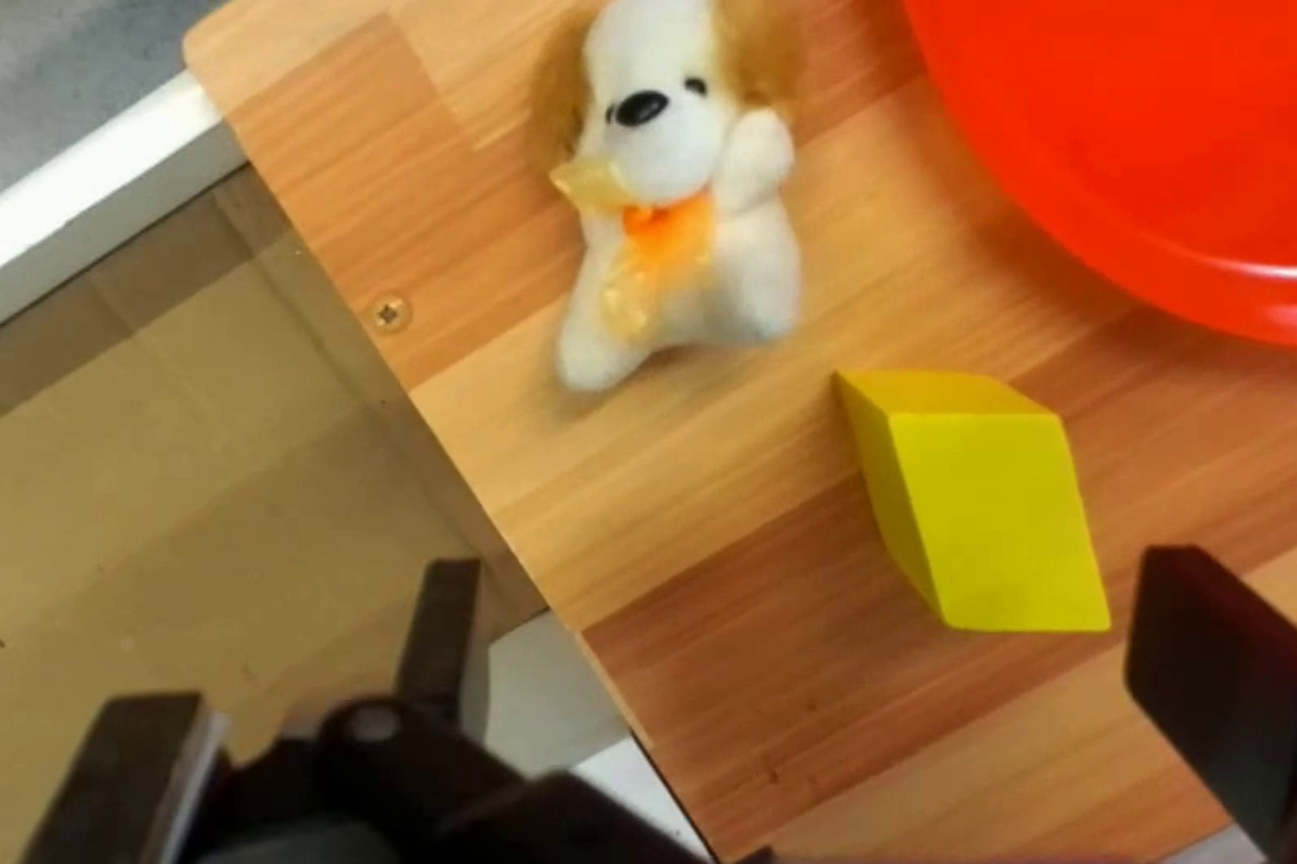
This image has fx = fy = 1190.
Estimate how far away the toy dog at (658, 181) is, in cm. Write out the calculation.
Physical size: about 3.7 cm
Edges: (557, 187), (789, 174)
Size in pixels = sqrt((789 - 557)^2 + (187 - 174)^2) = 232 px
Distance from the camera = focal length * physical size / size in pixels = 1190 * 3.7 / 232 = 19.0 cm
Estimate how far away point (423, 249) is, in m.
0.226
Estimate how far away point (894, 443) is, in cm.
16.8
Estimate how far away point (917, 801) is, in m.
0.245
